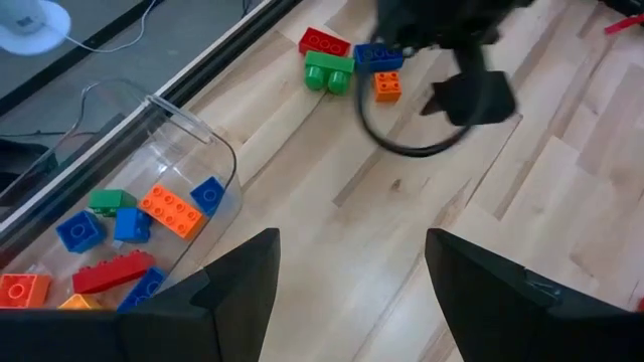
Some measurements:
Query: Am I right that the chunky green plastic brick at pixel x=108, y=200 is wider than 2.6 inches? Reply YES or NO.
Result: NO
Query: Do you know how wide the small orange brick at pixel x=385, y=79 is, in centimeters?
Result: roughly 3.3 centimeters
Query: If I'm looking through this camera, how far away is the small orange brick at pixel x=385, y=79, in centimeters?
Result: roughly 42.7 centimeters
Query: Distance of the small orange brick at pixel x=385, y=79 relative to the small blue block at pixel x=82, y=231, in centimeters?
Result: roughly 39.5 centimeters
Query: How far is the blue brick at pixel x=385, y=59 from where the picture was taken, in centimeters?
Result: roughly 44.2 centimeters
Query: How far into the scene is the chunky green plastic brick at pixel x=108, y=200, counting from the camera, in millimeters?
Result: roughly 333 millimeters
